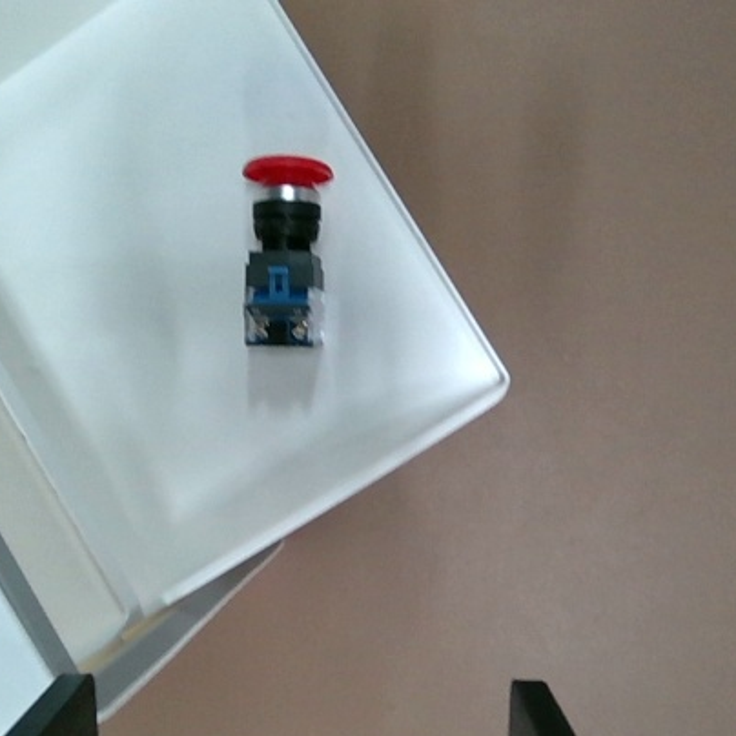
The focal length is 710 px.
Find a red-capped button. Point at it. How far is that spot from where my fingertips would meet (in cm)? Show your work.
Where the fingertips would meet: pixel (309, 696), depth ≈ 16.4 cm
Red-capped button: pixel (272, 168), depth ≈ 29.1 cm
Forward = object depth − fingertip depth = 29.1 − 16.4 = 12.7 cm
Right of the fingertips ≈ -2.4 cm
Down from the fingertips ≈ -17.2 cm
Distance = √(forward² + right² + down²) = √(12.7² + (-2.4)² + (-17.2)²) = 21.5 cm
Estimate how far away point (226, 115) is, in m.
0.328
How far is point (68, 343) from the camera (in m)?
0.339
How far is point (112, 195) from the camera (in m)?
0.335
